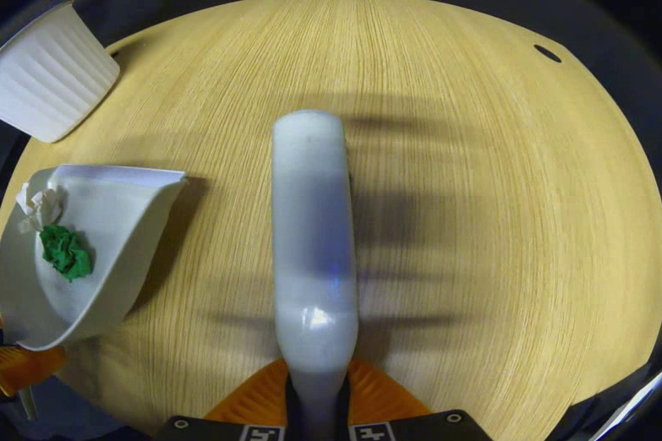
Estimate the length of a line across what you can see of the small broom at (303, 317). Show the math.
Physical span ≈ 3.4 cm
Opposite edges: (274, 318), (358, 316)
Span in the image = √((358 - 274)² + (318 - 316)²) = 84 px
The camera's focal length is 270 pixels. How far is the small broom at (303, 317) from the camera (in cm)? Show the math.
Depth = focal length × physical span / span in the image = 270 × 3.4 / 84 = 10.9 cm
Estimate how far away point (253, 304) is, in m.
0.18
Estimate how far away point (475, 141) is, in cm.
17.3
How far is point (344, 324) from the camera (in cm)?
10.1
